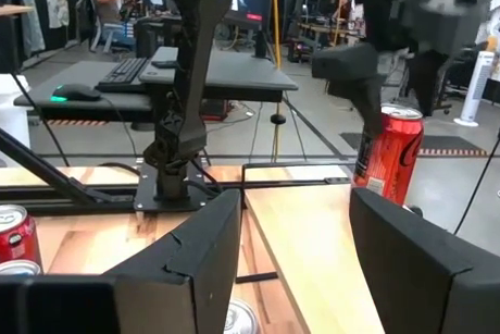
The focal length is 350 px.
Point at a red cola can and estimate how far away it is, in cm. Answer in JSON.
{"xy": [388, 153], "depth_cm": 38.4}
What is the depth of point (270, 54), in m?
1.403
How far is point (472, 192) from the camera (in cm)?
262.2
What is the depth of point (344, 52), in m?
0.332
